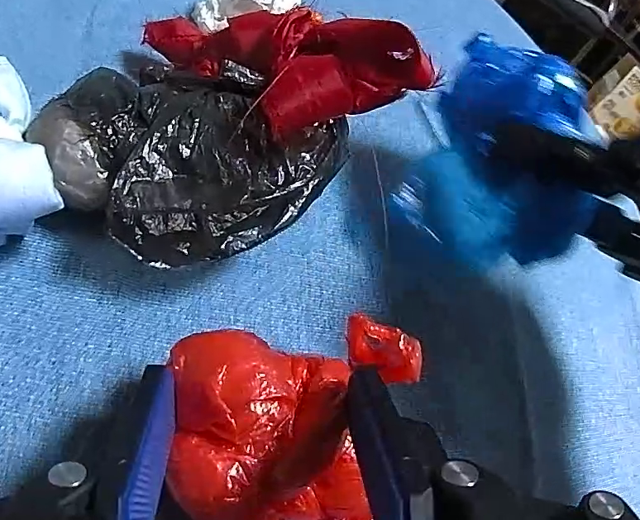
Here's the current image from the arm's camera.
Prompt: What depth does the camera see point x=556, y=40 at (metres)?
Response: about 2.356 m

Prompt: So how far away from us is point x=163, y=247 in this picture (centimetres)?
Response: about 14.7 cm

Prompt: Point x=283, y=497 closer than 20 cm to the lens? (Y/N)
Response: Y

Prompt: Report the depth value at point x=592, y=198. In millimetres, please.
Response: about 182 mm

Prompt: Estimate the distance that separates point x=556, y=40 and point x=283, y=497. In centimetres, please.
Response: about 287.2 cm

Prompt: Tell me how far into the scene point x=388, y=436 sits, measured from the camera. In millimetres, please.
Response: about 94 mm

